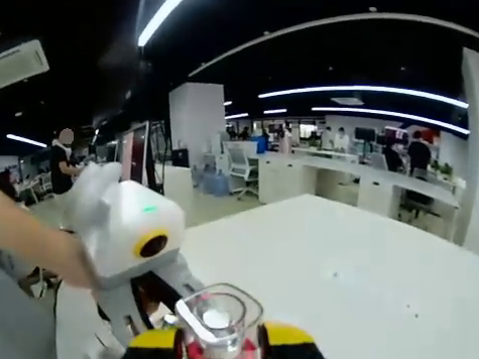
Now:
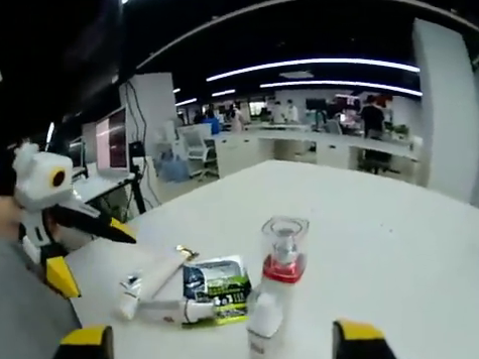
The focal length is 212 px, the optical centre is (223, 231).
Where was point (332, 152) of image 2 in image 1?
[375, 189]
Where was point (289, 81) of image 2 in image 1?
[340, 106]
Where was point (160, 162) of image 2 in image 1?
[202, 174]
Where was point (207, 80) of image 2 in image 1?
[259, 96]
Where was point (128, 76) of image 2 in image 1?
[179, 83]
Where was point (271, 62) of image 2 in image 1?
[323, 85]
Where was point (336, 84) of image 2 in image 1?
[386, 114]
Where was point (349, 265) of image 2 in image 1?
out of view
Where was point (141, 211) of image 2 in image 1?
hidden
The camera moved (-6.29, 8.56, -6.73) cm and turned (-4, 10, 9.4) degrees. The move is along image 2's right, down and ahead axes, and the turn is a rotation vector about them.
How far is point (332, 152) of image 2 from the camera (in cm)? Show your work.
In image 1: (375, 189)
Lens distortion: too large to triangulate
Depth ≈ 196.7 cm
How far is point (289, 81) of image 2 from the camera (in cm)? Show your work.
In image 1: (340, 106)
Lens distortion: too large to triangulate
Depth ≈ 444.4 cm
